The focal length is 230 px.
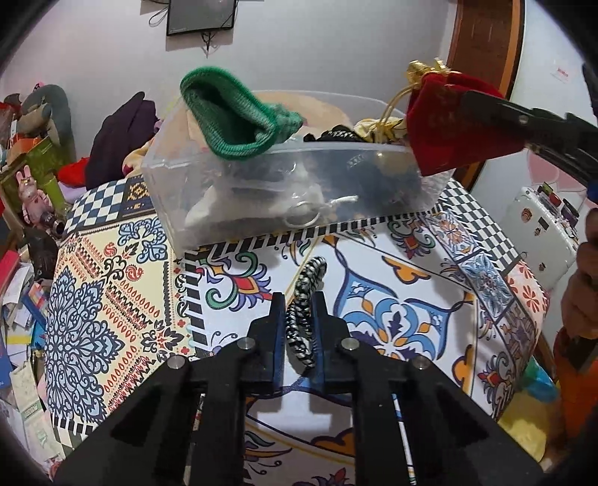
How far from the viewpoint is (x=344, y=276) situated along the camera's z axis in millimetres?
156

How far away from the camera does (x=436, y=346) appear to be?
12.3 cm

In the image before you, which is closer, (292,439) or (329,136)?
(292,439)

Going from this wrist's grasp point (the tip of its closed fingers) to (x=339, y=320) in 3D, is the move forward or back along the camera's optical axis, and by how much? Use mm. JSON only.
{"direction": "back", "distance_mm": 36}

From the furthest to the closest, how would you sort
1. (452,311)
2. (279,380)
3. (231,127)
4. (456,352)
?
1. (452,311)
2. (456,352)
3. (231,127)
4. (279,380)

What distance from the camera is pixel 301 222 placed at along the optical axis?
0.569ft

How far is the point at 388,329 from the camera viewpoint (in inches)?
5.16

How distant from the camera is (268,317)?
0.318 feet

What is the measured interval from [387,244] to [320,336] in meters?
0.121

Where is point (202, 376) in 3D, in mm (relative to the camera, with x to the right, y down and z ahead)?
(-32, 45, 62)

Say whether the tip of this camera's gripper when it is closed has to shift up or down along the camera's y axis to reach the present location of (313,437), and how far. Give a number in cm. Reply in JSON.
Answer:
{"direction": "down", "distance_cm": 6.6}

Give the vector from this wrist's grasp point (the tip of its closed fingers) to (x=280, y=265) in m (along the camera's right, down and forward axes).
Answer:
(-0.013, -0.019, 0.027)

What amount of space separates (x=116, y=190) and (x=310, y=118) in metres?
0.246

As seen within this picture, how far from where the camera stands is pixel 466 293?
153 millimetres

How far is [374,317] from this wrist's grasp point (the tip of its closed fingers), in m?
0.051

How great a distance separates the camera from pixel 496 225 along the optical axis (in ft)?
0.768

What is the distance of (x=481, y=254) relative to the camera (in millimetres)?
191

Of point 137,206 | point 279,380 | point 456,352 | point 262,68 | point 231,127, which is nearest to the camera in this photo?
point 279,380

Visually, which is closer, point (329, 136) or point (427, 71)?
point (427, 71)

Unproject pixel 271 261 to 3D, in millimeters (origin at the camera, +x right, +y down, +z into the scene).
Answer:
(-20, 14, 159)

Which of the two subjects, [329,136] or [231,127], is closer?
[231,127]

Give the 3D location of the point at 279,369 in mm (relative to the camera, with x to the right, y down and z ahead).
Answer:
(-7, 45, 72)

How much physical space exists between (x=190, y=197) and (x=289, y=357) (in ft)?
0.352

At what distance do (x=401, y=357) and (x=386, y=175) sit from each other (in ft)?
0.417

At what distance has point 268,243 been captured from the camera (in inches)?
6.65

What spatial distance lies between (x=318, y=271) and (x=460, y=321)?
0.119 meters
